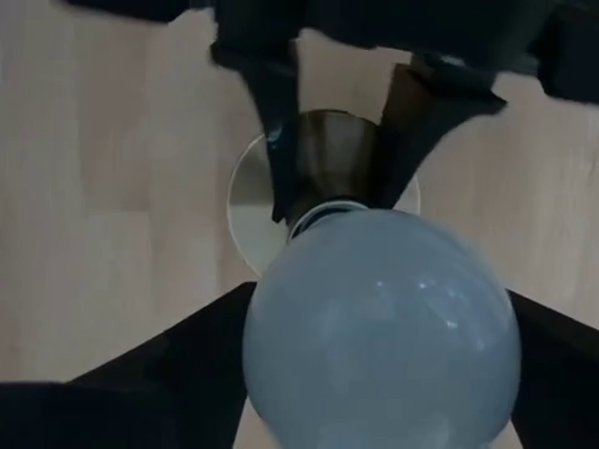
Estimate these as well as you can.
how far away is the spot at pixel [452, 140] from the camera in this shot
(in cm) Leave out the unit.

26.4

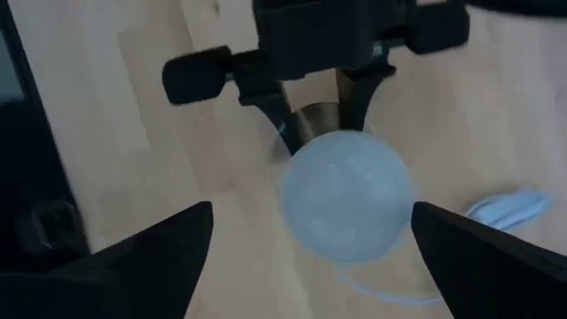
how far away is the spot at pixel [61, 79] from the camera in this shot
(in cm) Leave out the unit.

35.0

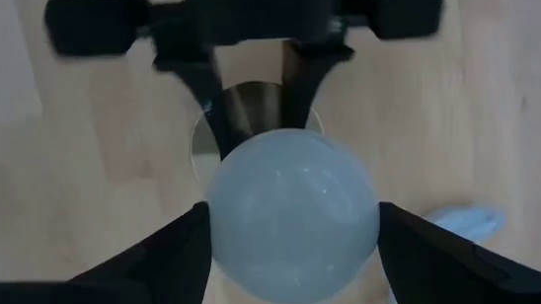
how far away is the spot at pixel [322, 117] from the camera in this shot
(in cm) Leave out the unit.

29.9

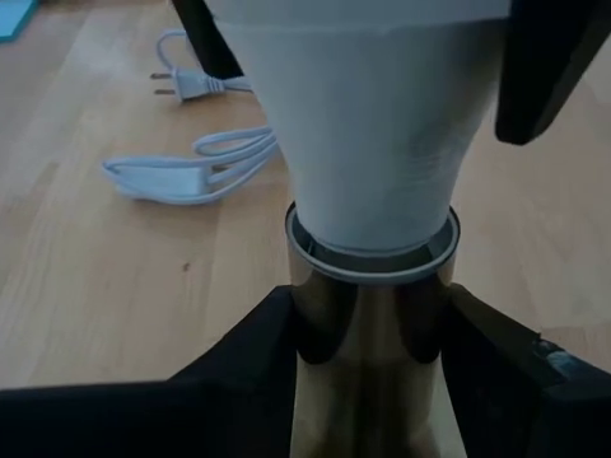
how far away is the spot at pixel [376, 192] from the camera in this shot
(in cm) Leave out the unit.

6.6

